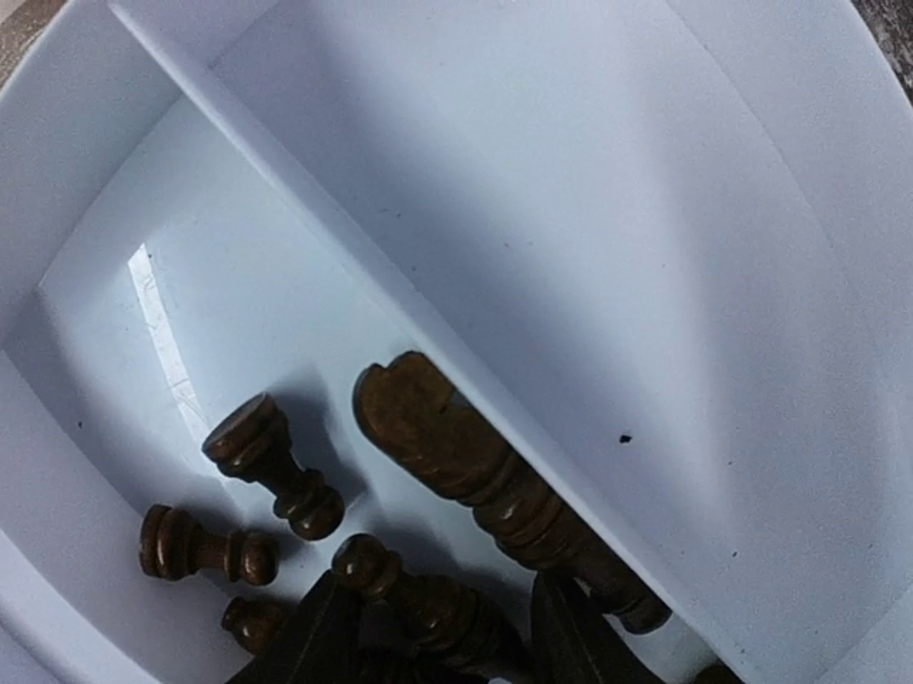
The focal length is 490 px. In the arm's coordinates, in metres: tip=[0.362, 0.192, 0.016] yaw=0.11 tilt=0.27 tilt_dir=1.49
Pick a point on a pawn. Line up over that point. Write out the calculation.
Pawn: pixel (248, 445)
Going straight down, the gripper lands at: (445, 590)
Offset right in the image ≈ -0.032 m
Offset up in the image ≈ 0.039 m
Image right, in the arm's axes = (cos(yaw), sin(yaw)) = (cos(0.11), sin(0.11)) = (0.994, 0.110)
Image up, in the arm's axes = (-sin(yaw), cos(yaw)) = (-0.110, 0.994)
Move = offset right × image right + offset up × image up = -0.032 × (0.994, 0.110) + 0.039 × (-0.110, 0.994) = (-0.036, 0.035) m
Goal = tip + move = (0.362, 0.192) + (-0.036, 0.035) = (0.326, 0.227) m
Length of the move = √((-0.036)² + 0.035²) = 0.050 m
Lined up to begin with (within 0.02 m)? 0.050 ≥ 0.02, so no
